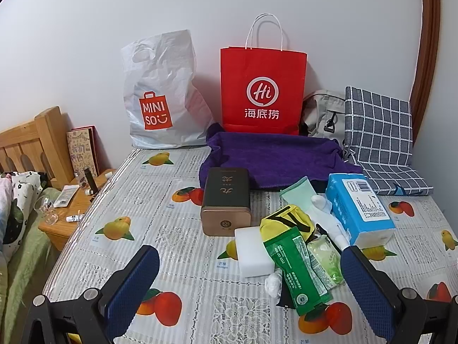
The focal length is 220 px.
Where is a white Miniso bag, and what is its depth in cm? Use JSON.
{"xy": [168, 114], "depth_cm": 49.5}
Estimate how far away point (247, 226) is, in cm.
35.5
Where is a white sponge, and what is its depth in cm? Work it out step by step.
Position in the image: (254, 261)
Edges: (237, 253), (266, 249)
Size in pixels = sqrt((266 - 237)**2 + (253 - 249)**2) = 29 px
Actual size ~ 4.2 cm
Distance = focal length * actual size / size in pixels = 220 * 4.2 / 29 = 31.9 cm
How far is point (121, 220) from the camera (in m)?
0.38
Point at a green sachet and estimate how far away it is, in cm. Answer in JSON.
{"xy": [286, 249], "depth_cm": 29.3}
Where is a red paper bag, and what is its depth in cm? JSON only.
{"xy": [263, 82], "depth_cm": 53.1}
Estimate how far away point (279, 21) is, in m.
0.52
